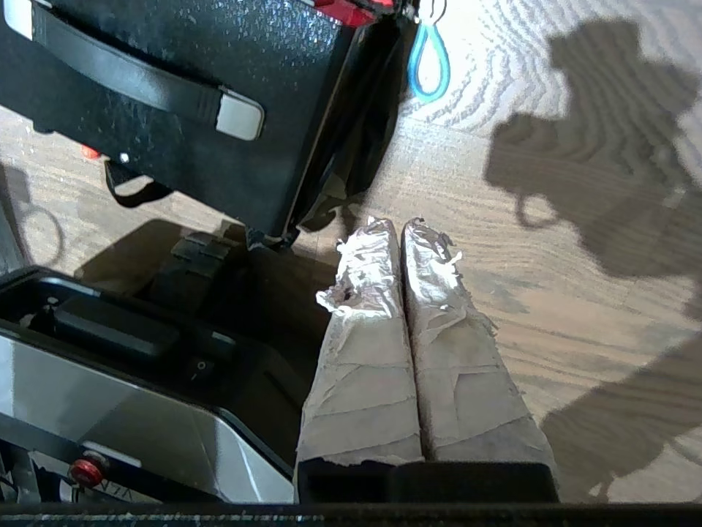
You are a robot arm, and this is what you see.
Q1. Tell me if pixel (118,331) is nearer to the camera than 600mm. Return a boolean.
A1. true

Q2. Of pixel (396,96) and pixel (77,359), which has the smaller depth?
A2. pixel (77,359)

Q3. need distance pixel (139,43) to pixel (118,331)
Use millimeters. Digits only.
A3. 214

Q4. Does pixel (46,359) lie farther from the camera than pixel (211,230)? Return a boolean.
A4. false

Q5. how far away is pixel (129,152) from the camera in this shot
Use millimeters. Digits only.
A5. 400

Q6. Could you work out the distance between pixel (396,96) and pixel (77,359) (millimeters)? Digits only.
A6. 356

